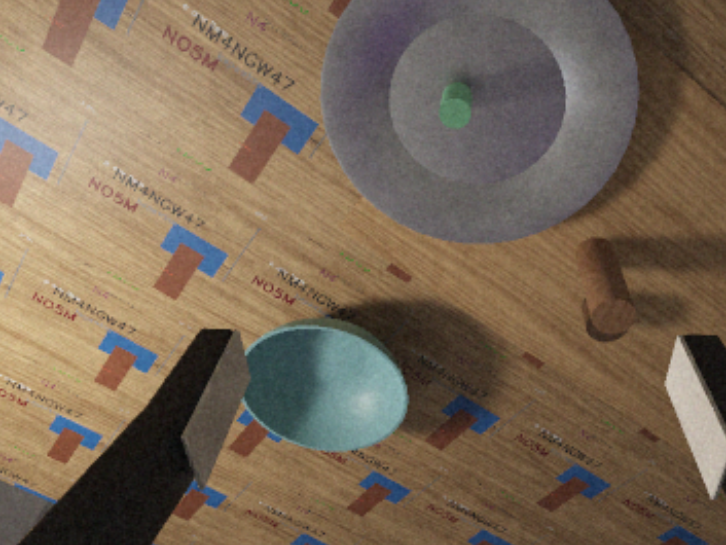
Question: Distance from the bowl located at <325, 385> to the cylinder located at <455, 105>? Don't use digits.
Answer: Thirty-three centimetres

Question: How far does the cylinder located at <455, 105> lie from the point of view of this shot? Don't use digits.
Answer: Thirty-seven centimetres

Question: How far would I have to move to get from the plate located at <517, 75> to the spot at <91, 212> in a straight line? Don't use digits.
Answer: Thirty-seven centimetres

